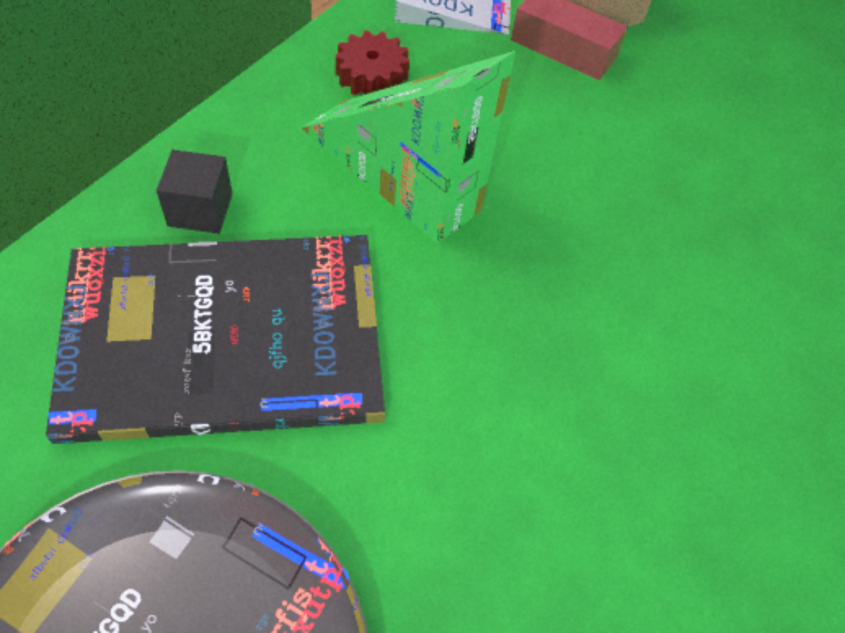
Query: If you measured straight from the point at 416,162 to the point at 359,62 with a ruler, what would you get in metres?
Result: 0.145
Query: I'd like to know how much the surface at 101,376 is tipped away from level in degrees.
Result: 0
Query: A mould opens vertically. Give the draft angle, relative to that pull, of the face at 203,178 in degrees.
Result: 90
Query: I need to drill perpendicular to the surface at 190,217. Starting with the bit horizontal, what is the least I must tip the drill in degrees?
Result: 0
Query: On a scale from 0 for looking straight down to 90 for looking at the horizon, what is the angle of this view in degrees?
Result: 33
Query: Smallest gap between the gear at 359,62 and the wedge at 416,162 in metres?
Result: 0.009
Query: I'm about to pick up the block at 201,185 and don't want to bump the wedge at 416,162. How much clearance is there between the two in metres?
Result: 0.075
